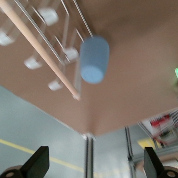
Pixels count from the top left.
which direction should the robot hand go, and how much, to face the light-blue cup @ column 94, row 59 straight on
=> 0.8in to the left; 4.4in up
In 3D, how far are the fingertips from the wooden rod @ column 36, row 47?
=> About 5.7in
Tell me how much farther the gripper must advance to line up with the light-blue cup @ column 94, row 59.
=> About 8.3in
